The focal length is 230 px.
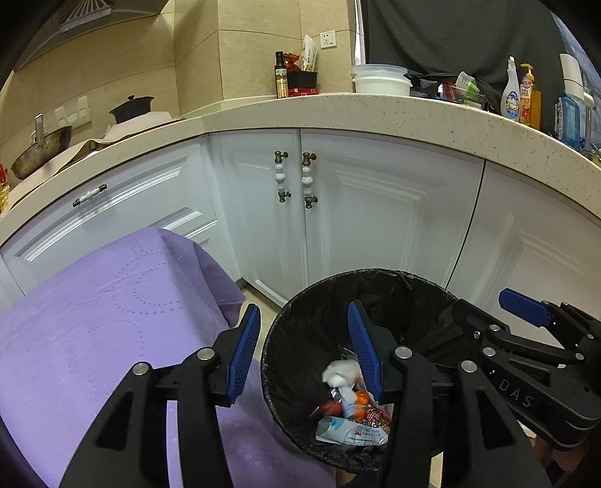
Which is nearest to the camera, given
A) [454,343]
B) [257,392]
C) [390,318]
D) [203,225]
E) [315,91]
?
[257,392]

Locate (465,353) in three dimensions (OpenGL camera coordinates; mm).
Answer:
(204, -127, -219)

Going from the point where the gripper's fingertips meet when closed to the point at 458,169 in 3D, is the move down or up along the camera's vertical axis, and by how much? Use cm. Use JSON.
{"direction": "up", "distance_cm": 15.1}

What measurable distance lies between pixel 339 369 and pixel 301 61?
1.053 metres

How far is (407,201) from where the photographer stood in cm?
34.0

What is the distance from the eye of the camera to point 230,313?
600mm

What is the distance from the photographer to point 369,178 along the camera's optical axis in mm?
366

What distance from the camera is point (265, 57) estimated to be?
67.6cm

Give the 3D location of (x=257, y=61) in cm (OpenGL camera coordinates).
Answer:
(-18.7, 75.3, -66.0)

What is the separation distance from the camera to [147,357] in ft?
0.477

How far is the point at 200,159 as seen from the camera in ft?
2.120

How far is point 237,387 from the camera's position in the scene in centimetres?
7.2

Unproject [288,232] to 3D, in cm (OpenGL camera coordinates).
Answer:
(-4.2, 5.2, -59.1)

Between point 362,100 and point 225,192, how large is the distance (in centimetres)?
56.8

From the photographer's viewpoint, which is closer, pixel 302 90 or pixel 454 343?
pixel 454 343

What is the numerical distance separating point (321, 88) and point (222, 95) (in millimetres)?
447

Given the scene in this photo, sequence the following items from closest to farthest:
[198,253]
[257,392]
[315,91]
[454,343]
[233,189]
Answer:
1. [257,392]
2. [454,343]
3. [198,253]
4. [233,189]
5. [315,91]

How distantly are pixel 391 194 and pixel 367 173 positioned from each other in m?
0.054

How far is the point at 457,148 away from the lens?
0.720 feet

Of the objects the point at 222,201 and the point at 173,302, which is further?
the point at 222,201

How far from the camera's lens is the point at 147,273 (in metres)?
0.238

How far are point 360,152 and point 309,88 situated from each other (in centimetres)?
69.5

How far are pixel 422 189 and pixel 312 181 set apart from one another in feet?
0.681

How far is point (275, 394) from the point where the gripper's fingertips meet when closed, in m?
0.134

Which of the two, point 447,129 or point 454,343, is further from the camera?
point 454,343

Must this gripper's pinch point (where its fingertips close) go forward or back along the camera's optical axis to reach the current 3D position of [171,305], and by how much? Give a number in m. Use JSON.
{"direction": "forward", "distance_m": 0.067}

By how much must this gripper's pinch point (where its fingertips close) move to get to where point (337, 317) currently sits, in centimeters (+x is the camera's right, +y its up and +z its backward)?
(5.2, -6.6, -22.0)
